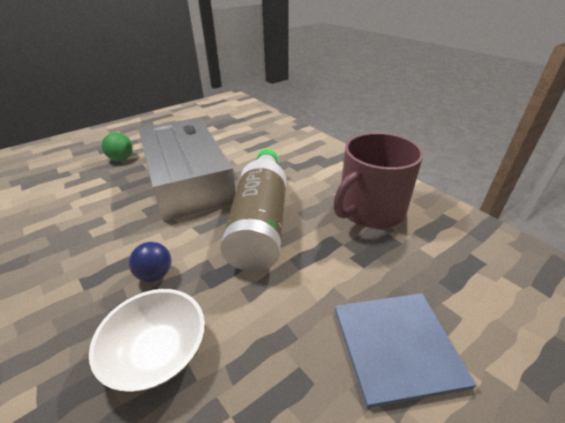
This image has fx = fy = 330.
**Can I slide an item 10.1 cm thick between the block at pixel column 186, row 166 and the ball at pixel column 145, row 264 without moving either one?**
Nope.

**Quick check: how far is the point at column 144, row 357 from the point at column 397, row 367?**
20.2 cm.

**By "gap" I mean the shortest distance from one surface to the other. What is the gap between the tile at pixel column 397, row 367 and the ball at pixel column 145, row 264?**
16.5 cm.

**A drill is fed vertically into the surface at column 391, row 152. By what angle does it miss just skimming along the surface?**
0 deg.

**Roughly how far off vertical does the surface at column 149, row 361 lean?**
90 deg.

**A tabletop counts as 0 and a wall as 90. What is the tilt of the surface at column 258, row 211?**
13 deg.

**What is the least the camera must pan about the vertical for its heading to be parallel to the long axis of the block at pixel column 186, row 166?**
23 deg.

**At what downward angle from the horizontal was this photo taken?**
39 deg.

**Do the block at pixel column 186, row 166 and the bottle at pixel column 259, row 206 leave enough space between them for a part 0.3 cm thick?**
Yep.

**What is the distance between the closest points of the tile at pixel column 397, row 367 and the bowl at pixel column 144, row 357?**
11.5 cm.

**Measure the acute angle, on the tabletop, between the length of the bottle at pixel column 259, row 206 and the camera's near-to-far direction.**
4 deg.

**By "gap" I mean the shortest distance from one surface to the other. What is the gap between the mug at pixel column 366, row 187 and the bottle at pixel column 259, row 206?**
5.5 cm.

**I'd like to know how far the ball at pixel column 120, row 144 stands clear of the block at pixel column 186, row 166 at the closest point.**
1.8 cm.

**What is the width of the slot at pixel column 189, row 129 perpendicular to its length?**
1.6 cm.

